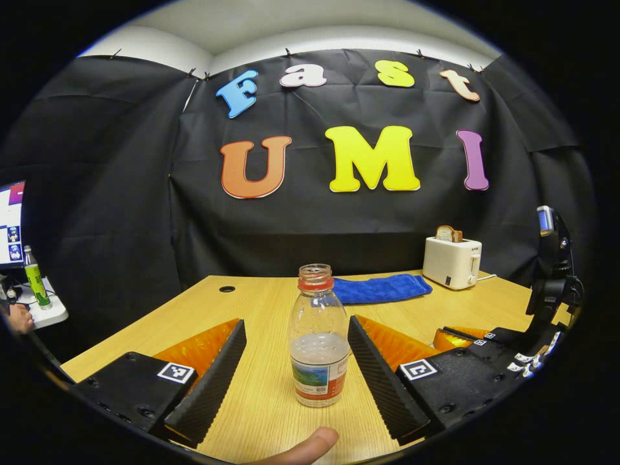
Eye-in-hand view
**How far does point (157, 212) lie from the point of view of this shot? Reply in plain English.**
The distance between the lens and point (157, 212) is 61.3 cm.

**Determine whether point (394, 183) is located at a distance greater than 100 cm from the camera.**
No

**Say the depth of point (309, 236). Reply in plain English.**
Point (309, 236) has a depth from the camera of 66.9 cm.

